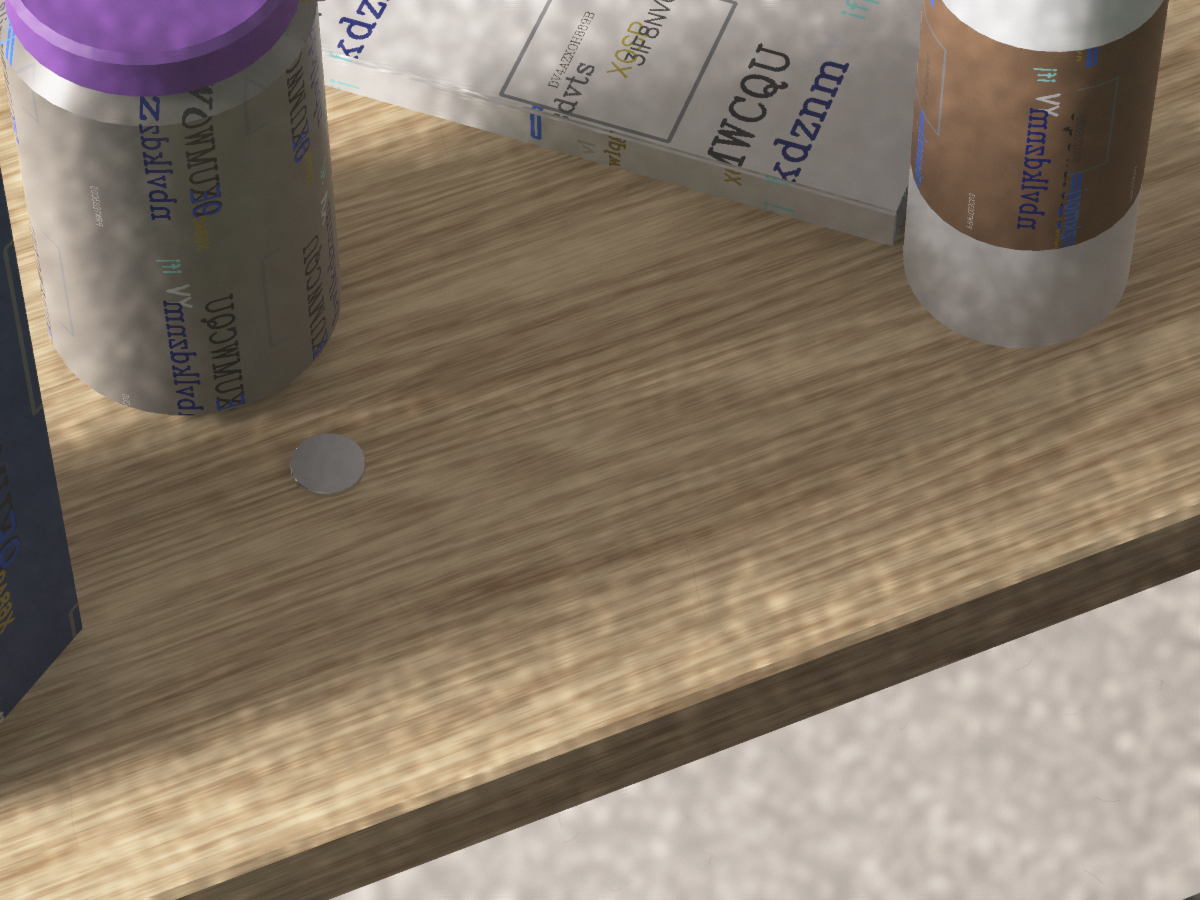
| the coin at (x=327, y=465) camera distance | 111.3cm. |
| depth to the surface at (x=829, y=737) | 202.1cm. |
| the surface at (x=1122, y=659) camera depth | 204.6cm. |
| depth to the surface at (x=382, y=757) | 106.2cm. |
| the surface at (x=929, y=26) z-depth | 107.0cm. |
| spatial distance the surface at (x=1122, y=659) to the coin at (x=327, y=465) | 98.9cm. |
